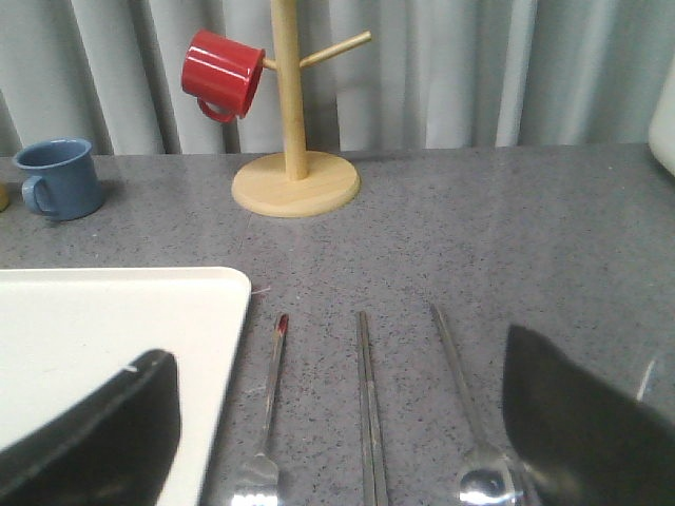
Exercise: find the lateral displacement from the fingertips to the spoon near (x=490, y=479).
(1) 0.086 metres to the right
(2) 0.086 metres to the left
1

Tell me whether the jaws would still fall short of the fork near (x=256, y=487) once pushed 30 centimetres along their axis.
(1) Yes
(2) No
2

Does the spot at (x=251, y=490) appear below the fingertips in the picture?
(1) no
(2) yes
2

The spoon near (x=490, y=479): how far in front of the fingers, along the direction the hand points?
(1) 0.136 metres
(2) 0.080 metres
1

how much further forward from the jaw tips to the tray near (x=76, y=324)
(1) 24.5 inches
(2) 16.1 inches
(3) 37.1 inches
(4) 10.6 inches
4

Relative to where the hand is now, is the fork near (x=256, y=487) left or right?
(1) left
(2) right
1

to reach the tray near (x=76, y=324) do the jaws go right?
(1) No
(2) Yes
1

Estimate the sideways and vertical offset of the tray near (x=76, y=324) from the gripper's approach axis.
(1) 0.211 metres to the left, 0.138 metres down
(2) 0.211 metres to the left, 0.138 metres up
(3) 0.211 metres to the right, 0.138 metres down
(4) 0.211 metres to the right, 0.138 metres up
1

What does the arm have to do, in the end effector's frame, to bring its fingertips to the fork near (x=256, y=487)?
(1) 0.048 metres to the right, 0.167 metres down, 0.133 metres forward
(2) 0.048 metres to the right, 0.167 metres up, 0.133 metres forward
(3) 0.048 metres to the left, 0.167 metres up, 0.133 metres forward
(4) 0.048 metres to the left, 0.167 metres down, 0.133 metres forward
4

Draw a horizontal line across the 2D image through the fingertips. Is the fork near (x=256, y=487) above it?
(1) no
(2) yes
1

